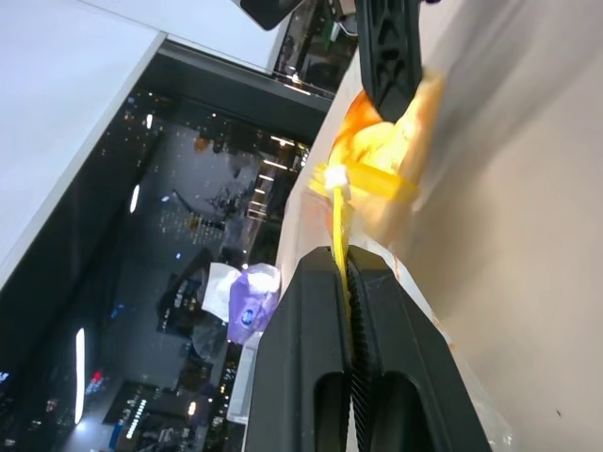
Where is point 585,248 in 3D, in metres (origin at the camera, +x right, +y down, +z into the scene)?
(0.093, 0.007, 0.117)

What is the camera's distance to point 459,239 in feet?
0.596

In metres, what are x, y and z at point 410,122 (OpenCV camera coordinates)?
(0.048, -0.046, 0.161)

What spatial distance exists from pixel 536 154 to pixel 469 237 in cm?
4.6

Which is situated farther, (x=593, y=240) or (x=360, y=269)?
(x=593, y=240)

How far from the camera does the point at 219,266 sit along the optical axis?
0.615 meters

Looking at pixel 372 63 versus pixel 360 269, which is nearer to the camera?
pixel 360 269

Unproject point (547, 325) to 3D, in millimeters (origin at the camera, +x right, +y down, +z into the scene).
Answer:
(83, 33, 122)

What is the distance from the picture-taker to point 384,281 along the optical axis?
75mm

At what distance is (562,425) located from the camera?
10.8 cm

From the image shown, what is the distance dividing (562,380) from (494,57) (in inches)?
6.55

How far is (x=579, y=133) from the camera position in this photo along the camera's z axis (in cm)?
13.2

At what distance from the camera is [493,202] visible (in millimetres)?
167

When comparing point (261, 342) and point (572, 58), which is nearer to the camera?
point (261, 342)

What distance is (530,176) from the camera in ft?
0.489

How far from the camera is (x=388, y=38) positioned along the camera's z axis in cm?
16.0

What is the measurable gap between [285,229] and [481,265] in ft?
2.024

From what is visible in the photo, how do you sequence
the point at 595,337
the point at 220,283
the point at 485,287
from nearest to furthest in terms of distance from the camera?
the point at 595,337, the point at 485,287, the point at 220,283

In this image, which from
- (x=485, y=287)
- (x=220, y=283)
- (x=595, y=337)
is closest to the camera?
(x=595, y=337)

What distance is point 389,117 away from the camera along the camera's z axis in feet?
0.548

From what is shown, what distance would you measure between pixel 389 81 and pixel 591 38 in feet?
0.251

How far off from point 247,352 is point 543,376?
1.497 ft

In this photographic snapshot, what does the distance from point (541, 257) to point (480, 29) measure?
16.0 cm
